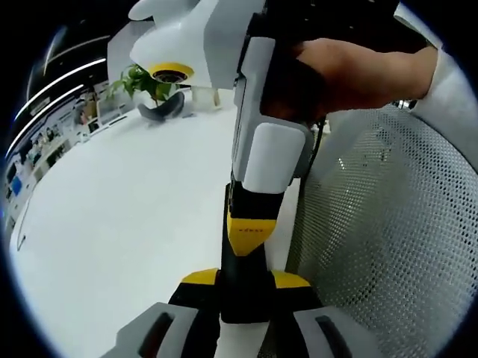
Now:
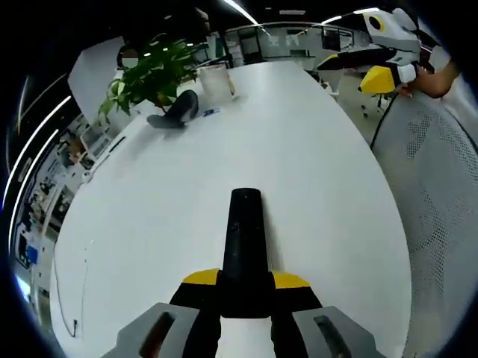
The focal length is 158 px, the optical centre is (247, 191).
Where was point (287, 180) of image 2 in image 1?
[189, 174]
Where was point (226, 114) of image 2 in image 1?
[198, 120]
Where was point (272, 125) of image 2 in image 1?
[220, 134]
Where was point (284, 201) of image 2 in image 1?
[174, 187]
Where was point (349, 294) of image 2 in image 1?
[168, 287]
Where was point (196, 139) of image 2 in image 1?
[163, 132]
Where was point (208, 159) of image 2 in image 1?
[156, 148]
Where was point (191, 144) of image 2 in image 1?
[157, 135]
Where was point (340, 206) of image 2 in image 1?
[214, 206]
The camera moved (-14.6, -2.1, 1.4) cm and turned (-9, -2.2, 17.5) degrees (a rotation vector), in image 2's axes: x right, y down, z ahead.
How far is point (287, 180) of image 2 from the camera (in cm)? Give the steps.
In image 1: (189, 174)
Lens distortion: small
Without the rotation = (189, 174) rotated by (9, 2.2, -17.5) degrees = (188, 167)
Parallax in x = 188 - 287 = -99 px
Pixels from centre = 188 - 247 = -59 px
Depth = (focal length * move right - pixels from centre * move ahead) / parallax = (158 * (-14.6) - (-59) * 1.4) / (-99) = (-2306.8 - (-82.6)) / (-99) = -2224.2 / (-99) = 22.5 cm
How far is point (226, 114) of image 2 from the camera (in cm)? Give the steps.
In image 1: (198, 120)
Lens distortion: too large to triangulate
Depth ≈ 38.8 cm
